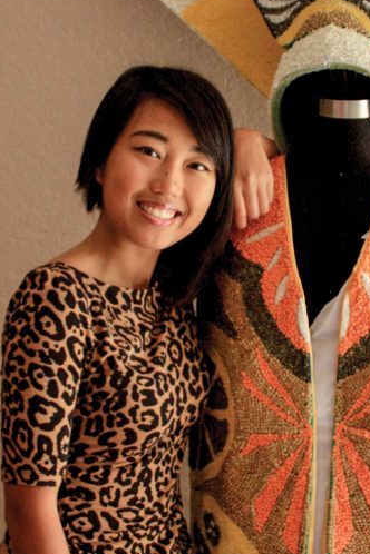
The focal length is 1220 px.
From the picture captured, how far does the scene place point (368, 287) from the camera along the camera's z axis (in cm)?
137

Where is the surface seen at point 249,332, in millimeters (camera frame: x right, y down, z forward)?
(74, 64, 1415)

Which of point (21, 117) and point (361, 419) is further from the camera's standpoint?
point (21, 117)

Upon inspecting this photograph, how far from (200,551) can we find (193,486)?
0.08 metres

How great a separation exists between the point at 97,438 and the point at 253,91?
0.74 meters

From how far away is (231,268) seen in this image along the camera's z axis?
1.45 metres

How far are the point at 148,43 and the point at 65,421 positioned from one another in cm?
85

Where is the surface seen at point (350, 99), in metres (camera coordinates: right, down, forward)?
(0.19, -0.21, 1.42)

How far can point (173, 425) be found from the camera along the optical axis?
4.45ft

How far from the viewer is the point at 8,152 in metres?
2.00

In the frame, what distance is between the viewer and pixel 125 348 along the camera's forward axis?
132 centimetres

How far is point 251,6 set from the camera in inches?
68.7

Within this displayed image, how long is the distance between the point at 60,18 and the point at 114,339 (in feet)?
2.69

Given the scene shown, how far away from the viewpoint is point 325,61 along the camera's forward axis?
137 cm

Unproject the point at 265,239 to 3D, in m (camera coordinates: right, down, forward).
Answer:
(0.09, -0.04, 1.43)

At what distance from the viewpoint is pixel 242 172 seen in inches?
56.3

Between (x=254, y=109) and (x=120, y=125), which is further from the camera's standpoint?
(x=254, y=109)

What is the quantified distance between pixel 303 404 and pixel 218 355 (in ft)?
0.41

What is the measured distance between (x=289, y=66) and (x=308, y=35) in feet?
0.19

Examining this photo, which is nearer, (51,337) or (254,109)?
(51,337)

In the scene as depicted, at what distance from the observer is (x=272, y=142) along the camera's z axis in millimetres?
1484
